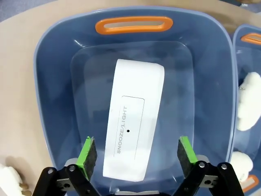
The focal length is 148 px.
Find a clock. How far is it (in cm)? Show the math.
Location: (132, 122)
Edge pixels: (108, 117), (155, 124)
Apparent size = √((155 - 108)² + (124 - 117)²) = 48 px
Real size ≈ 4.7 cm
Distance = focal length · real size / apparent size = 148 · 4.7 / 48 = 14.5 cm
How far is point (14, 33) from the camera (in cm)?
19.3
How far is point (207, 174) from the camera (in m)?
0.086
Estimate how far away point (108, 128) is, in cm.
14.2
